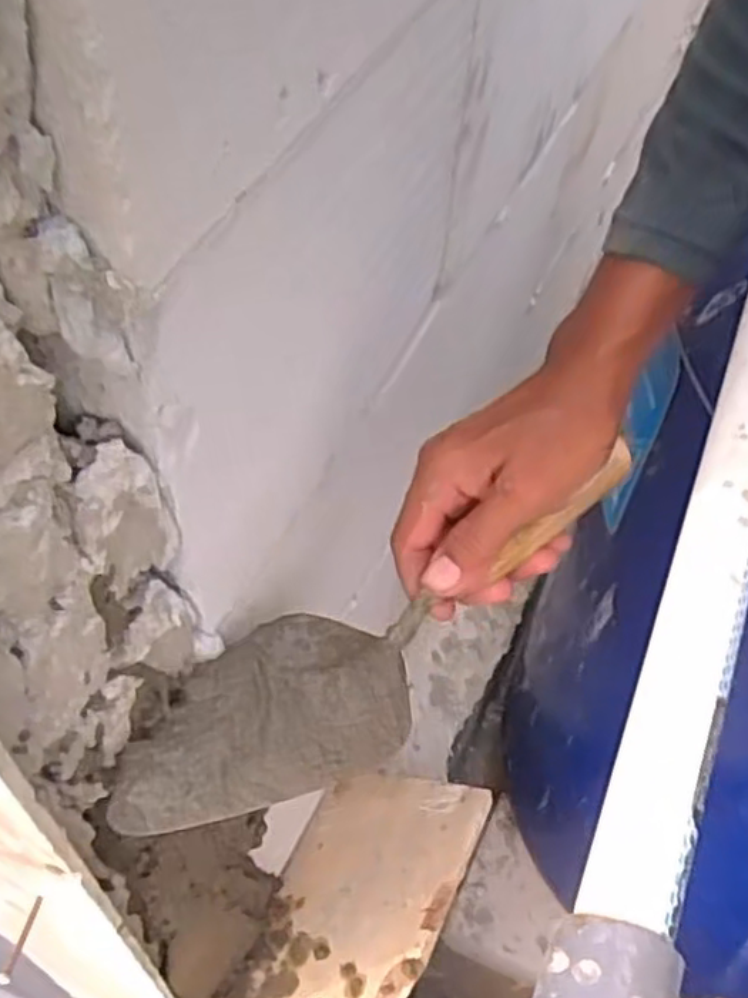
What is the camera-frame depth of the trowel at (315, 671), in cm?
45.6
